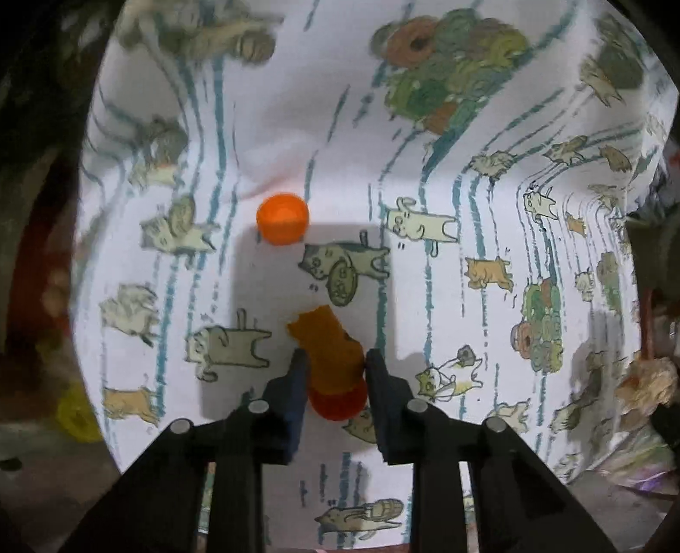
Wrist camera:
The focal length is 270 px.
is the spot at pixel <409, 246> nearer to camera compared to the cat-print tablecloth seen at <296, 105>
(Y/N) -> N
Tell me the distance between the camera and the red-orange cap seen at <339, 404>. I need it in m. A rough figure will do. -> about 0.12 m
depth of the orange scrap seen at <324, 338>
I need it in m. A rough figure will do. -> about 0.12 m
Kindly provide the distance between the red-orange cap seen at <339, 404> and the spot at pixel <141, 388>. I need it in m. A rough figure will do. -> about 0.12 m
